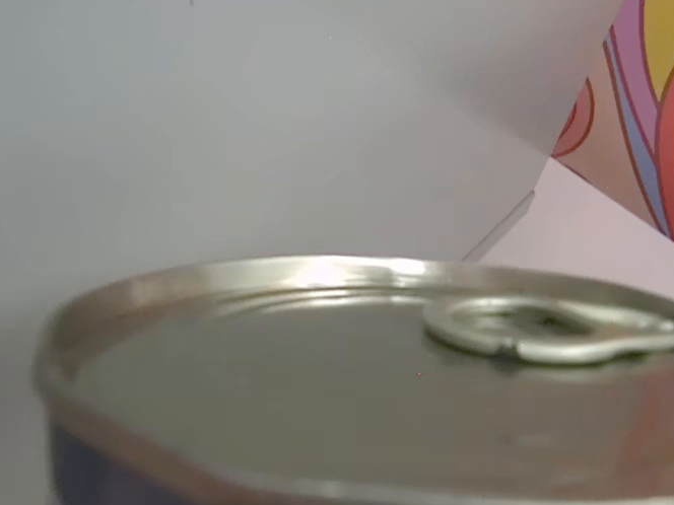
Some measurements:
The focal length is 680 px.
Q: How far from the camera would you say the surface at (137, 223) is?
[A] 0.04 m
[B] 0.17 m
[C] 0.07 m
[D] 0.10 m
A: B
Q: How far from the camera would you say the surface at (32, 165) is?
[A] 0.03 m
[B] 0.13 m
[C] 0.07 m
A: B
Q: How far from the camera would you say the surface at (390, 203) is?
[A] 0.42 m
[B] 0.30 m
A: B
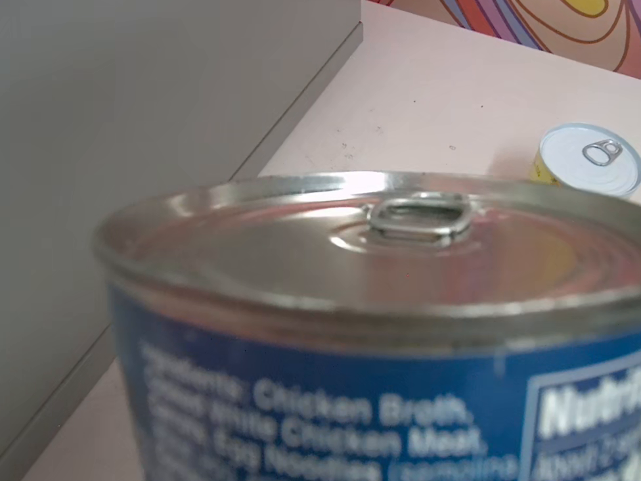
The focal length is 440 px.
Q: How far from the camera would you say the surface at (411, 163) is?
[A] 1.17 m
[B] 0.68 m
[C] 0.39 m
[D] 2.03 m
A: C
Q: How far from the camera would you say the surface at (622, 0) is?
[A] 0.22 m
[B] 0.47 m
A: B
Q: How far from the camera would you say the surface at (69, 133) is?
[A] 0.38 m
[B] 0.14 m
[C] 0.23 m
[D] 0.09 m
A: C
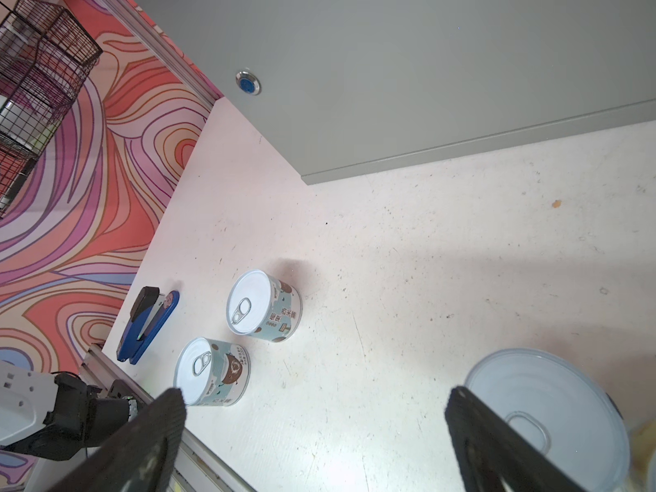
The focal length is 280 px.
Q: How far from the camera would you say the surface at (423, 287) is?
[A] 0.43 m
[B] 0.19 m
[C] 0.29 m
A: C
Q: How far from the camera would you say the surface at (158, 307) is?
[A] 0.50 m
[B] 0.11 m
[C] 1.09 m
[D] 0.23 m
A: A
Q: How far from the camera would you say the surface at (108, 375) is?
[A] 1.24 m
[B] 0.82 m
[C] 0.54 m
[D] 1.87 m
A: C
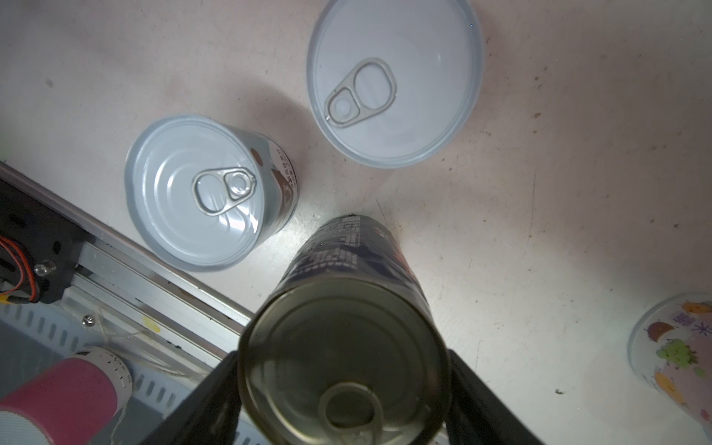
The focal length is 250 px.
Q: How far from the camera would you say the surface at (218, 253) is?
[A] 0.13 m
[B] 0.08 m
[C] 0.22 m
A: A
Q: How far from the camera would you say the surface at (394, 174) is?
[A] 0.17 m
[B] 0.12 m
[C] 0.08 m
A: A
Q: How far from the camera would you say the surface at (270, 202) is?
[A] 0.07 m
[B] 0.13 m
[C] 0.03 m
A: B
